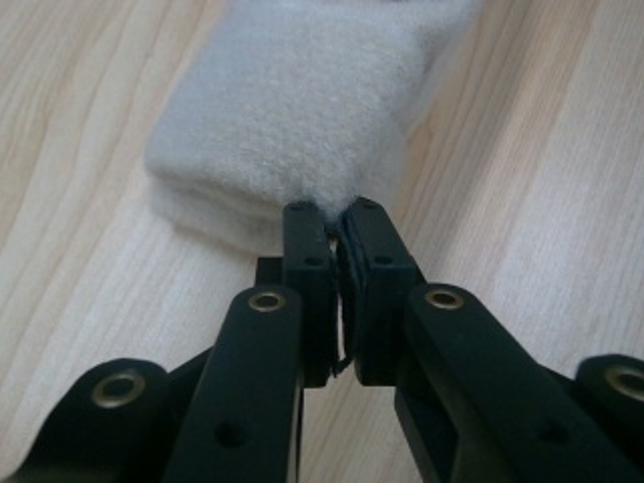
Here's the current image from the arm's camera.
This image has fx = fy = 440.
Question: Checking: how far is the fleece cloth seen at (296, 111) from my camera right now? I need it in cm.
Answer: 12.8 centimeters

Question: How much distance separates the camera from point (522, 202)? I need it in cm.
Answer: 14.4 centimeters

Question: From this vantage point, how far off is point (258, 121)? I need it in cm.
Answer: 12.9 centimeters

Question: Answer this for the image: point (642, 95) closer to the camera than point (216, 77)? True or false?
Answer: false

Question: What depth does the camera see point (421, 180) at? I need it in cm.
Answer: 14.8 centimeters

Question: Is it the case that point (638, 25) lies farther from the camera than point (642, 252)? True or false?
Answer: true

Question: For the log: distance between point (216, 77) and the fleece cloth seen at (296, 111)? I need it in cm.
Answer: 2.8 centimeters

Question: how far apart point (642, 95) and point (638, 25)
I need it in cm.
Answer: 2.9 centimeters

